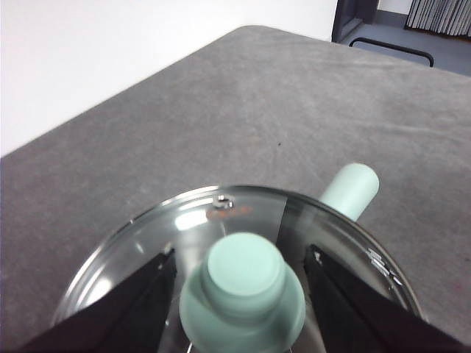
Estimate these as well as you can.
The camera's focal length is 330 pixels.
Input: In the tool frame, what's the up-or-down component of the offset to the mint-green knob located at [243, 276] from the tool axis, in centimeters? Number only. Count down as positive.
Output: 0.1
